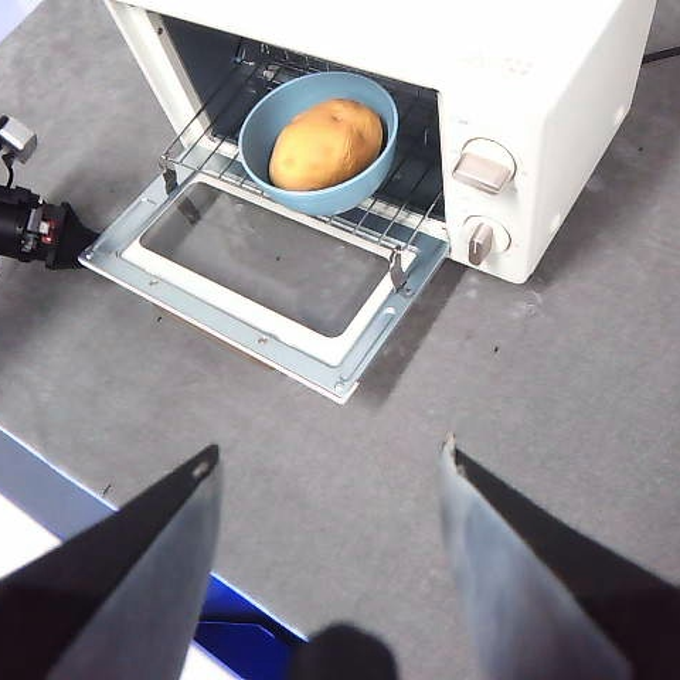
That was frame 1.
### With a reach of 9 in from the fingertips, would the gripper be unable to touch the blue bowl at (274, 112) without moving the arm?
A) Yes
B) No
A) Yes

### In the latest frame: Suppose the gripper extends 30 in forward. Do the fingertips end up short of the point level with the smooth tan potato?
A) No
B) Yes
A) No

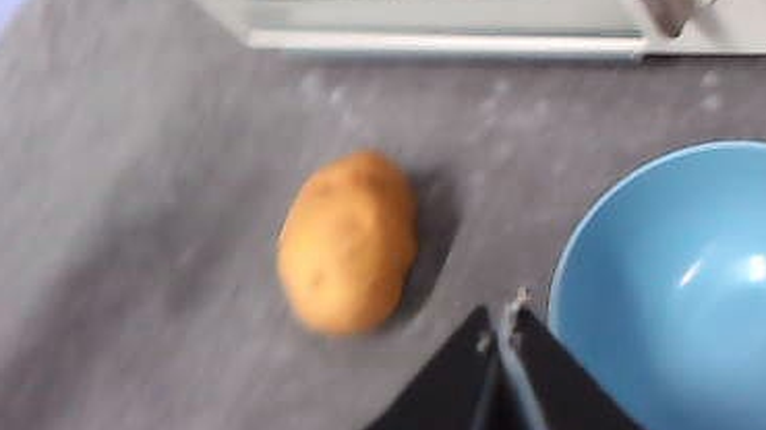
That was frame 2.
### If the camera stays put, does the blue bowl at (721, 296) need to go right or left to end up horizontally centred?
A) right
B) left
B) left

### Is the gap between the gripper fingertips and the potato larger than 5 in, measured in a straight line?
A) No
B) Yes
B) Yes

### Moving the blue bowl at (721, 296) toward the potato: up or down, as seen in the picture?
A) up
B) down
A) up

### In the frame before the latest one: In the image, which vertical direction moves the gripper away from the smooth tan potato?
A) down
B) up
A) down

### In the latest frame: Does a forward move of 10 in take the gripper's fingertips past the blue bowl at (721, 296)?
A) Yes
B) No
A) Yes

